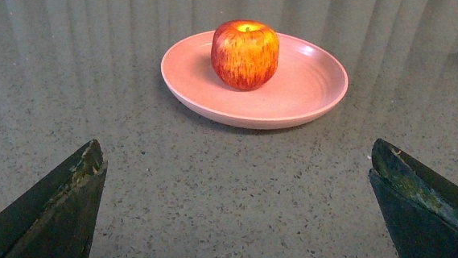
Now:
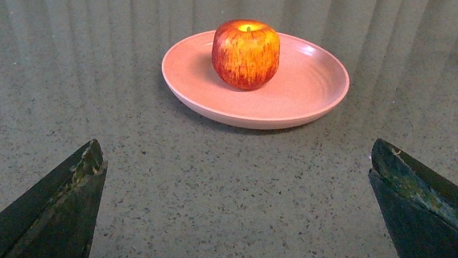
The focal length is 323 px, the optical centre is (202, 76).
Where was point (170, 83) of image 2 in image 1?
[169, 83]
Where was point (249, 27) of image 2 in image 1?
[248, 28]
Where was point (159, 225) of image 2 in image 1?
[158, 224]
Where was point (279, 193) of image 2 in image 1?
[278, 192]
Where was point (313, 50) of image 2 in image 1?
[312, 50]
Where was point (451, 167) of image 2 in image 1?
[450, 166]
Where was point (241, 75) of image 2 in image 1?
[240, 75]
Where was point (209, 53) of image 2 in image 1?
[208, 53]
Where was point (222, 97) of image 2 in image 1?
[221, 98]
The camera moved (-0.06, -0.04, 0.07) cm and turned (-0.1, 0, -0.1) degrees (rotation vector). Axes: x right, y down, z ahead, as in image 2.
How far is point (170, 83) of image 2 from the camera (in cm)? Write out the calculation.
Same point in image 1: (169, 83)
Lens distortion: small
Corrected for the turn = (169, 83) rotated by (0.1, 0, 0.1) degrees = (169, 82)
Disparity in x = 169 − 170 = -1 px, too small to triangulate
Depth by eye ≈ 30.3 cm
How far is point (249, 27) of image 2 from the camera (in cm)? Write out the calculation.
Same point in image 1: (248, 28)
Lens distortion: small
Corrected for the turn = (248, 28) rotated by (0.1, 0, 0.1) degrees = (248, 28)
Disparity in x = 248 − 249 = -1 px, too small to triangulate
Depth by eye ≈ 32.5 cm
